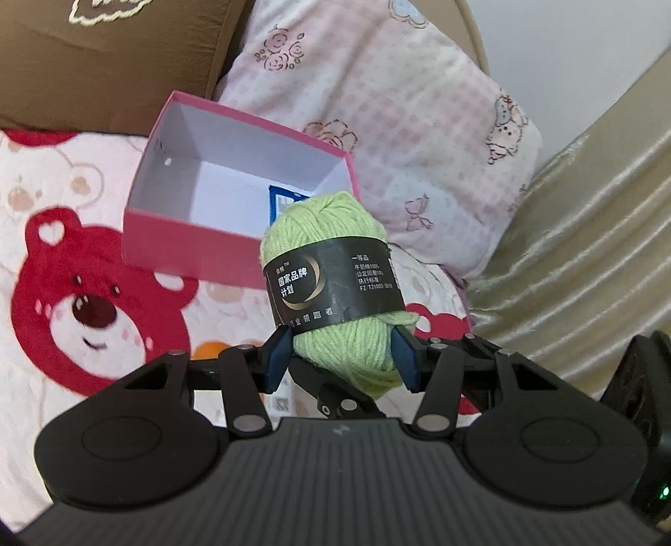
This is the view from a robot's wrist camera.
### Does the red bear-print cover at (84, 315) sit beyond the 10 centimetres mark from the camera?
Yes.

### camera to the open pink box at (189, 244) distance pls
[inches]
11 inches.

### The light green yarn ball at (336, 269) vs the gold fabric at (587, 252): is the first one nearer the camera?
Yes.

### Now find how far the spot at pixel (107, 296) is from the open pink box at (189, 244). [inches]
5 inches.

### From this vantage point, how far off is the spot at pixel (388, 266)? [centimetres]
17 centimetres.

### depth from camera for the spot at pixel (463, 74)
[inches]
17 inches.

